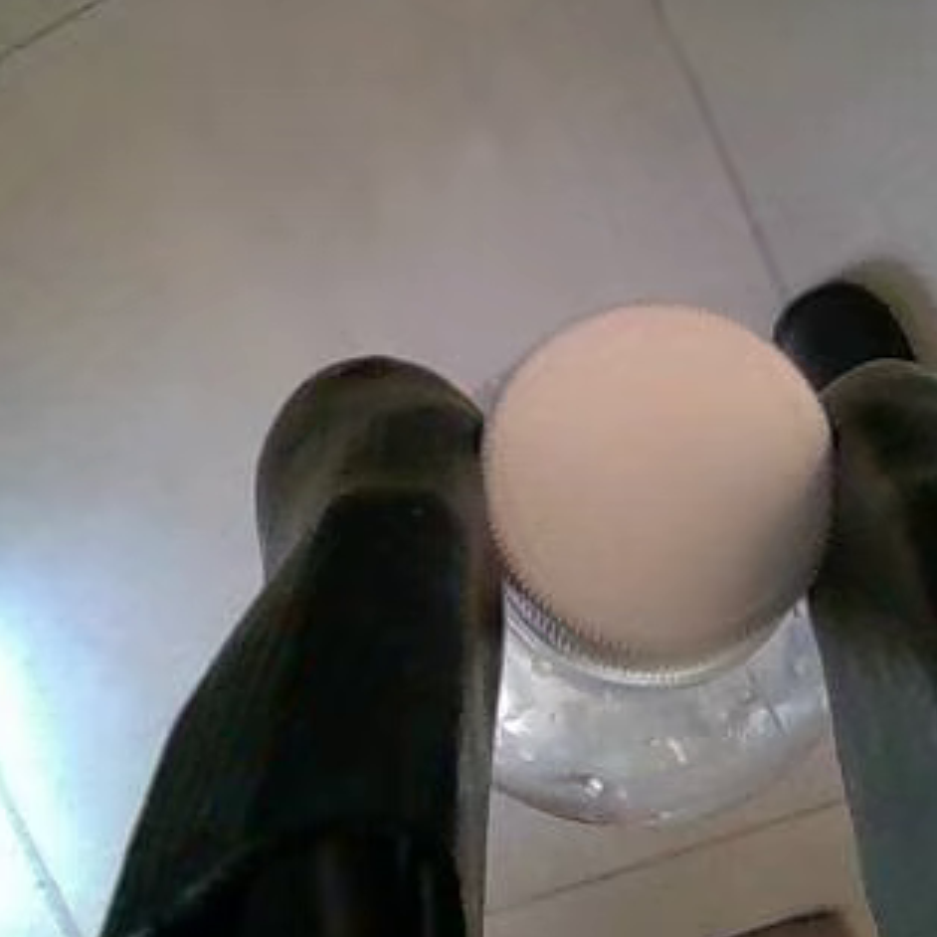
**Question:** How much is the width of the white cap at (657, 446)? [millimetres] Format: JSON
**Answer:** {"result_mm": 25}

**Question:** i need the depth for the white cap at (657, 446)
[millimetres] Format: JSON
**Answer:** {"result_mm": 89}

